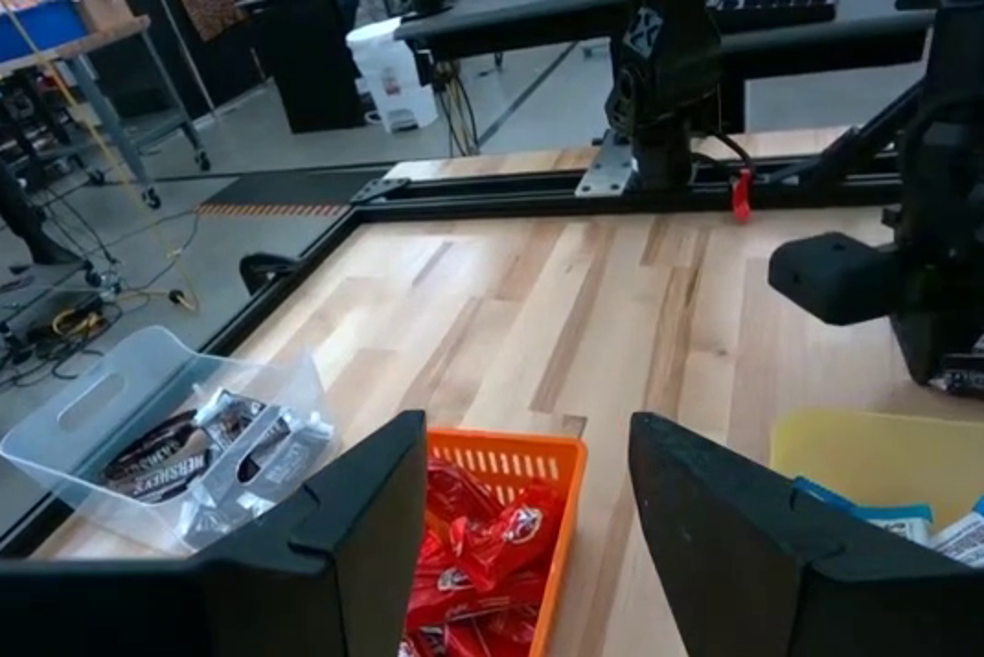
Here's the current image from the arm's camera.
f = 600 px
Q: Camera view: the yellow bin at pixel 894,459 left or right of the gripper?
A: right
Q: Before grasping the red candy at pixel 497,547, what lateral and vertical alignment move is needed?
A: left: 0.1 centimetres, down: 13.4 centimetres
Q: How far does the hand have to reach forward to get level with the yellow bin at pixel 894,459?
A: 14.4 centimetres
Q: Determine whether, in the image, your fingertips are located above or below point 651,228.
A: below
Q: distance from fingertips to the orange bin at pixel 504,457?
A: 22.7 centimetres
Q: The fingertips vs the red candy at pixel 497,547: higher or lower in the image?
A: higher
